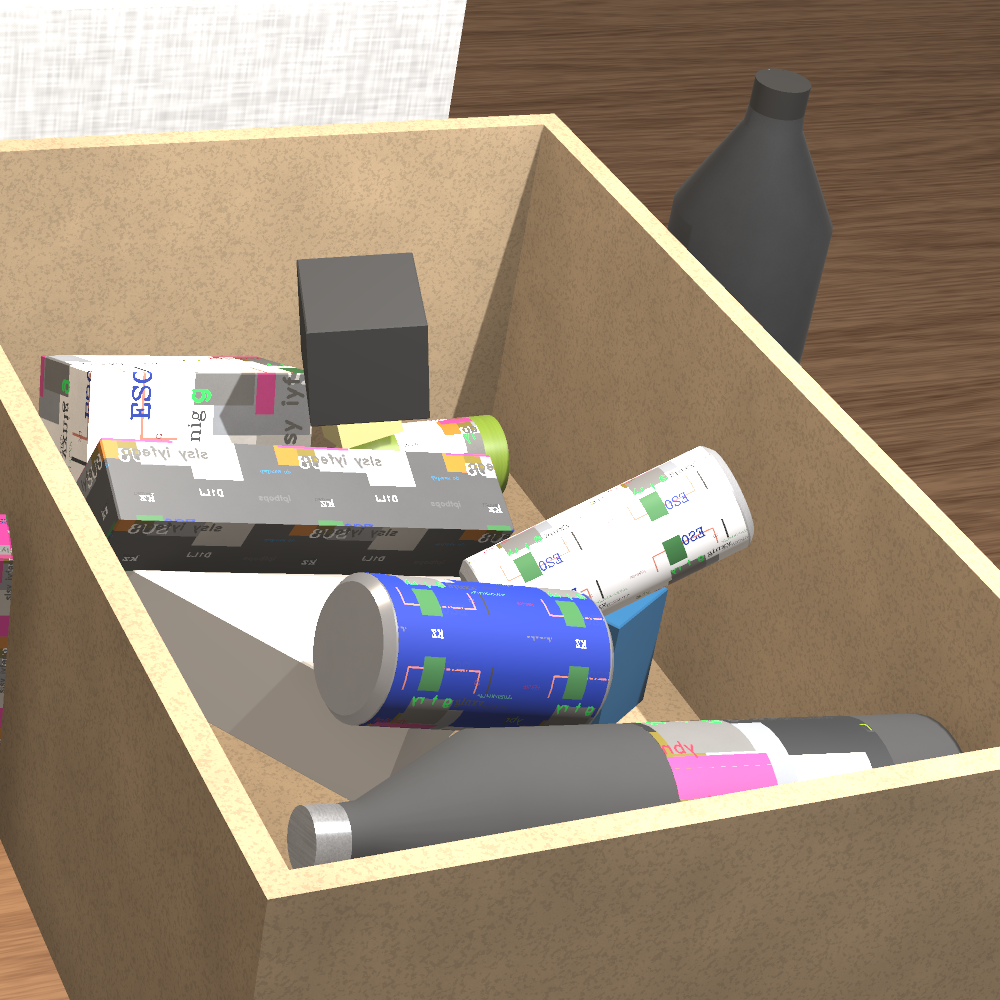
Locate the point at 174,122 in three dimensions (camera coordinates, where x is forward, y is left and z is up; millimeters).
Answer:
(1858, 224, 259)

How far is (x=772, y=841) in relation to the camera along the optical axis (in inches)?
41.66

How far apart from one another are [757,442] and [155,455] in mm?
321

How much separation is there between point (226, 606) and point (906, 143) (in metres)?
3.204

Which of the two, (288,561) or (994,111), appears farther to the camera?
(994,111)

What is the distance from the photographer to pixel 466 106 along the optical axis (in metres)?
4.148

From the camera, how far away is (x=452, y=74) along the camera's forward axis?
6.335ft

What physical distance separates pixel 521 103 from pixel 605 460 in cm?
272.6

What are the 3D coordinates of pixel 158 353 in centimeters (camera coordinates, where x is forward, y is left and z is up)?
(153.1, 19.3, 8.3)

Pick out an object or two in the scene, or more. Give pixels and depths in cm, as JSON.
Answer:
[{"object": "can", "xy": [628, 535], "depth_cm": 125.9}]

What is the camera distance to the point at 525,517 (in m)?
1.605

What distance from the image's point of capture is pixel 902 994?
1151 mm

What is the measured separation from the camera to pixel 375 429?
1542 mm

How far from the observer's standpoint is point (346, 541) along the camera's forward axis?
1272mm

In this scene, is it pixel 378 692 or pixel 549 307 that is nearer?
pixel 378 692

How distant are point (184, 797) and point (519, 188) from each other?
2.064 ft

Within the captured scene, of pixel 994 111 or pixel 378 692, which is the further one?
pixel 994 111

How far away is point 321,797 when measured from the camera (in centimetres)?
135.6
